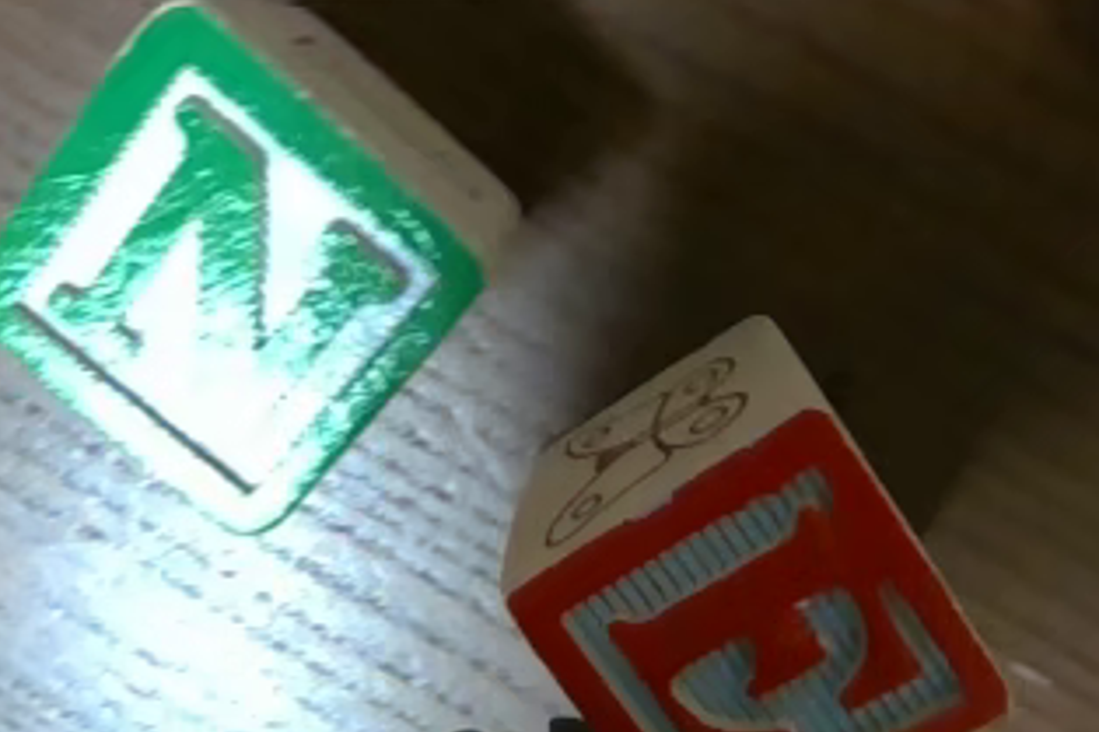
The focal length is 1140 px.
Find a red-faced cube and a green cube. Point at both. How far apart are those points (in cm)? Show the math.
Red-faced cube: pixel (733, 607), depth ≈ 8.4 cm
Green cube: pixel (229, 274), depth ≈ 8.1 cm
Difference across the image ≈ 4.4 cm
Depth difference = 8.4 − 8.1 = 0.3 cm
Total distance = √(difference across the image² + depth difference²) = √(4.4² + 0.3²) = 4.4 cm
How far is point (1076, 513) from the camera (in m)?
0.111
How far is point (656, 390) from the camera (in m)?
0.108
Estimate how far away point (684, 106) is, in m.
0.104
